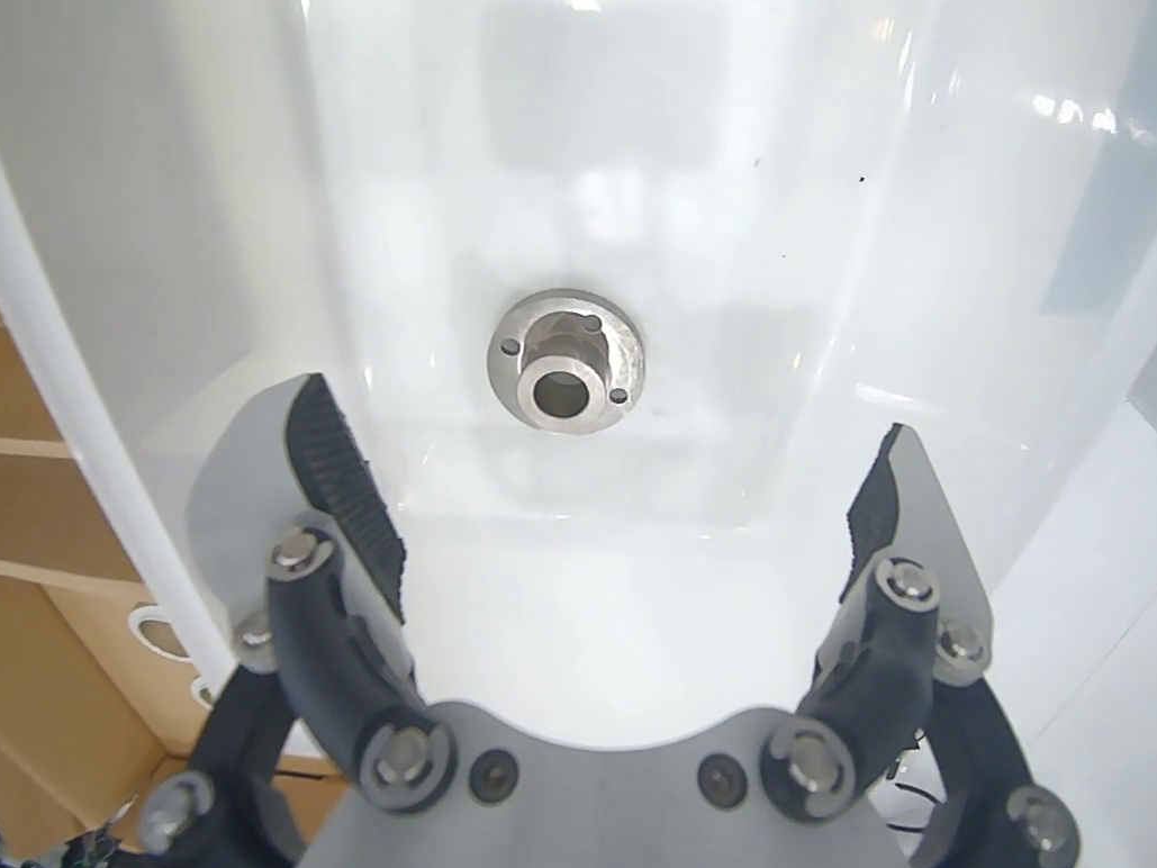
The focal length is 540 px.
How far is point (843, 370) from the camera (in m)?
0.195
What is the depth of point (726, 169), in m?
0.161
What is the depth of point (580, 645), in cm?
29.2
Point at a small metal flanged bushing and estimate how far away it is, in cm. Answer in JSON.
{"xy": [565, 358], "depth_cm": 17.0}
